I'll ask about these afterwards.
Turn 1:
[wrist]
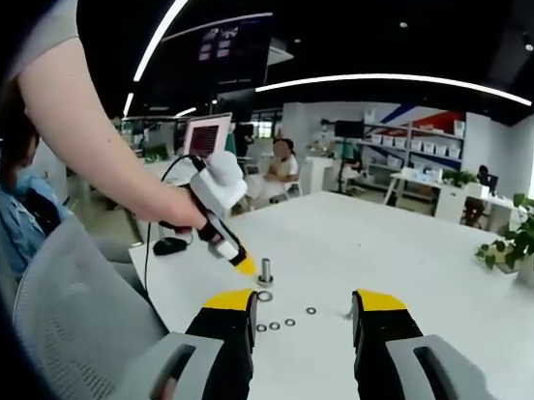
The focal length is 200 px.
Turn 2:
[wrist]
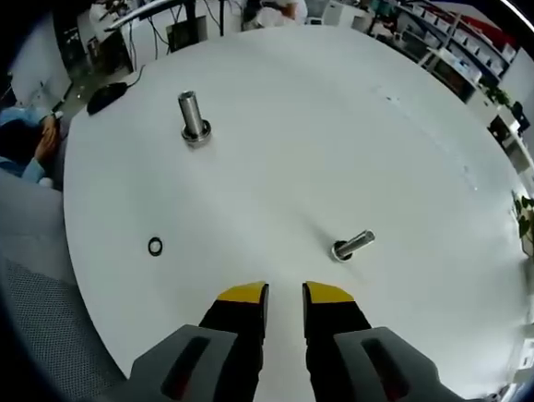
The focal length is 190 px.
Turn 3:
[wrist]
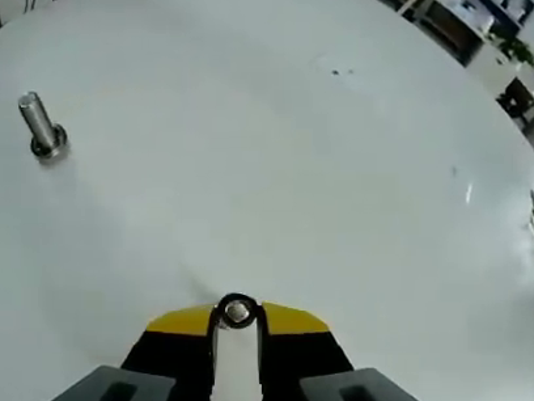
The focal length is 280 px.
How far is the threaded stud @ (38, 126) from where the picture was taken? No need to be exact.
around 153 millimetres
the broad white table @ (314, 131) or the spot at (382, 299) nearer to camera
the spot at (382, 299)
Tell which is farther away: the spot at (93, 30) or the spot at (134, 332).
the spot at (93, 30)
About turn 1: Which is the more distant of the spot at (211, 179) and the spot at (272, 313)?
the spot at (272, 313)
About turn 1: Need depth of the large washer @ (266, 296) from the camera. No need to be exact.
around 397 millimetres
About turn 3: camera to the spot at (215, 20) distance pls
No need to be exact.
around 344 millimetres
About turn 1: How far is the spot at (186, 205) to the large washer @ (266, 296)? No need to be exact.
around 264 millimetres
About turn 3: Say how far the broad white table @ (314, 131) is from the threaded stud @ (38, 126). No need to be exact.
around 258 millimetres
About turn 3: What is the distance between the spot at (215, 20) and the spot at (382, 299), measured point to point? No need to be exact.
around 412 millimetres
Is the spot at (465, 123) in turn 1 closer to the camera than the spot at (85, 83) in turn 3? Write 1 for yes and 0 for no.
0
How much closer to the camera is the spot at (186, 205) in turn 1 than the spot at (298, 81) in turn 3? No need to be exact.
64 millimetres
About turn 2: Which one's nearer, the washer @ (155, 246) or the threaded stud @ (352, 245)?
the threaded stud
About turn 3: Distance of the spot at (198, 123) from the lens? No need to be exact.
around 245 millimetres
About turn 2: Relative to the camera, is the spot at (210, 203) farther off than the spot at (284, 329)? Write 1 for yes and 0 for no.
1
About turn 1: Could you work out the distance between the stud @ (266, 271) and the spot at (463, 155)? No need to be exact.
around 5206 millimetres
